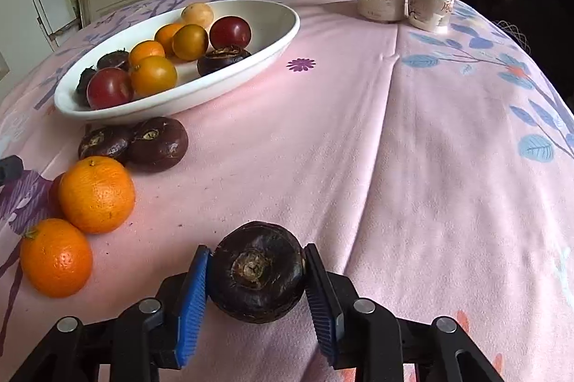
Input: Hauling the large orange at (95,190) over to the dark round fruit at (257,267), which side of the large orange at (95,190) is the trailing side, left or right?
Output: Left
Input: Would a person facing the camera see the large orange at (95,190) to the left of the dark round fruit at (257,267)?
Output: No
